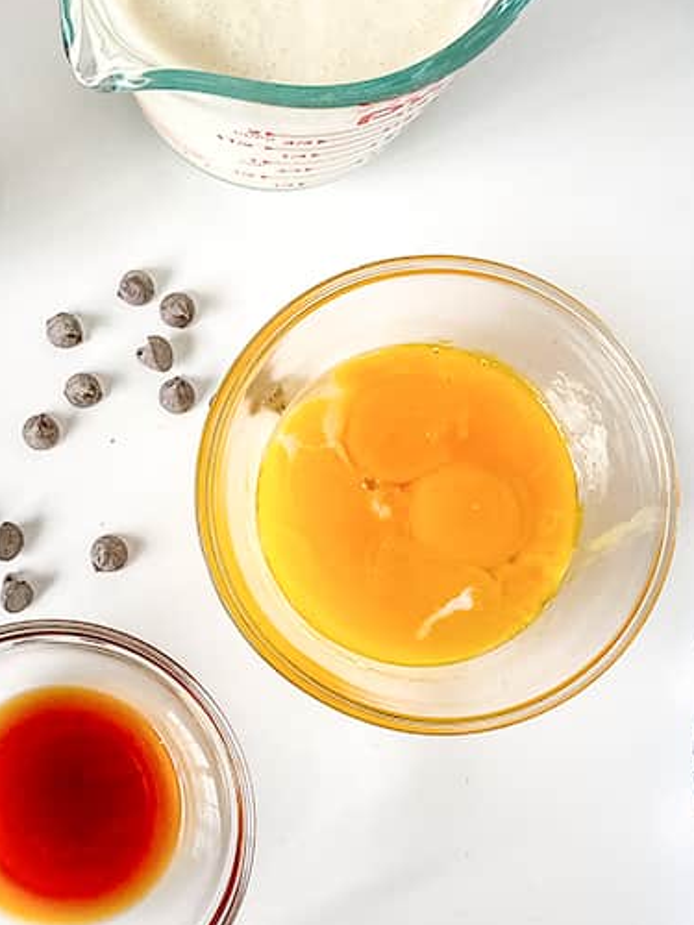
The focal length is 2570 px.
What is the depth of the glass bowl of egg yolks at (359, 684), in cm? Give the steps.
Edges: (195, 495), (679, 495)
Actual size ≈ 11.6 cm
Apparent size = 679 − 195 = 484 px
Distance from the camera = focal length × actual size / apparent size = 2570 × 11.6 / 484 = 61.6 cm
